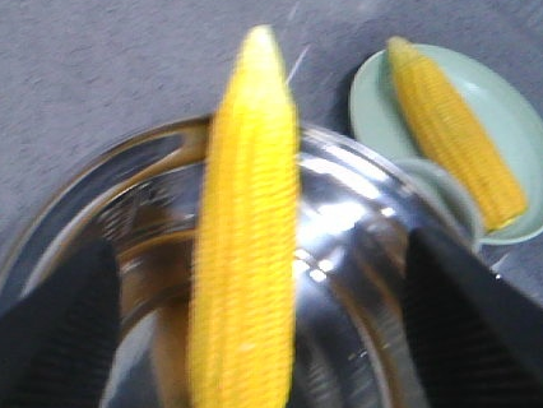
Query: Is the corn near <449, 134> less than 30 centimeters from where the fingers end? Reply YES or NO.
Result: NO
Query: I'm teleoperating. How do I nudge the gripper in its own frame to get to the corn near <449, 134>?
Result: 15.6 centimeters right / 12.6 centimeters down / 36.3 centimeters forward
